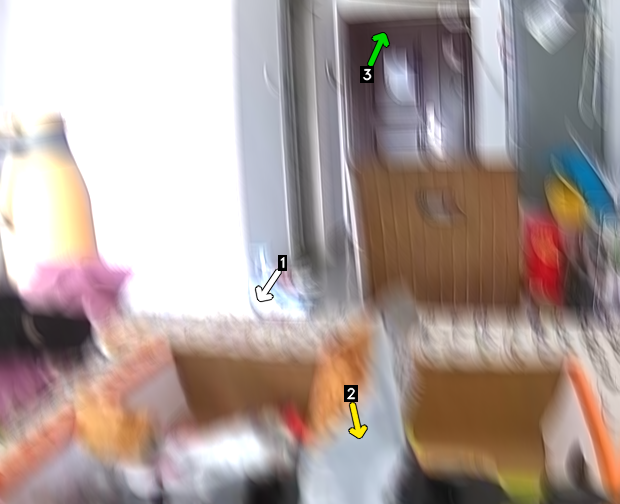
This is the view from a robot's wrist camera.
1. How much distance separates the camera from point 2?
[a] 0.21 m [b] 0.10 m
b
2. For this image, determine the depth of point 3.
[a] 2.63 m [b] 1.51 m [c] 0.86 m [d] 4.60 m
d
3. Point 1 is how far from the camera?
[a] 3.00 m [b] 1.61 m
a
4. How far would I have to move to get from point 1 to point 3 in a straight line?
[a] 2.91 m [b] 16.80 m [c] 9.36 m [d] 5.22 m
a
